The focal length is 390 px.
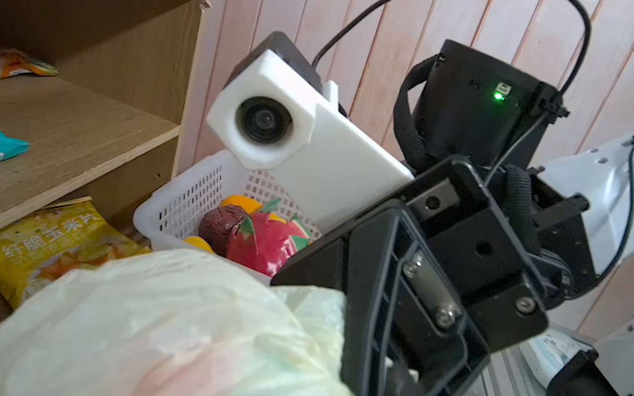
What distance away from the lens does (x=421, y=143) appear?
21.8cm

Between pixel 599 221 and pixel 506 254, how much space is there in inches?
4.95

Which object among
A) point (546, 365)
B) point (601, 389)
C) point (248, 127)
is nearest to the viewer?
point (248, 127)

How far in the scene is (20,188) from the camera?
27.5 centimetres

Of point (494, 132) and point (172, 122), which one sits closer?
point (494, 132)

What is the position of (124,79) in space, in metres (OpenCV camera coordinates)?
(-0.218, -0.128, 0.441)

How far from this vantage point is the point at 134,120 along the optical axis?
427 mm

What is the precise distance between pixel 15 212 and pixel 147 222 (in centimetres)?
14.2

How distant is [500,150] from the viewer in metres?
0.211

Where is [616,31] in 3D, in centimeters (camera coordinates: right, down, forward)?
(42.7, -22.2, 51.8)

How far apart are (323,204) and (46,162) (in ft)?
0.834

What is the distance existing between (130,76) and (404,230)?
406 mm

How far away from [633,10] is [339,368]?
0.655m

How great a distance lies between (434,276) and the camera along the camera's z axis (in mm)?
147

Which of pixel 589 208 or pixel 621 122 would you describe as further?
pixel 621 122

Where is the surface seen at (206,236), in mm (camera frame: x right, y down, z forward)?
(-140, 44, 509)

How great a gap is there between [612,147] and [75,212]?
1.728 ft

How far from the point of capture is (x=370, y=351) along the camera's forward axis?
114 millimetres

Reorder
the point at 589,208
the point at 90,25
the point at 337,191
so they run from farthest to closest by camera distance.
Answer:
the point at 90,25
the point at 589,208
the point at 337,191

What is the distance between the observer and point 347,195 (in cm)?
17.1

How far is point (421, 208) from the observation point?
162 millimetres

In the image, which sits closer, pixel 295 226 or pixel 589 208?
pixel 589 208

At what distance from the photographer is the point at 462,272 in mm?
156
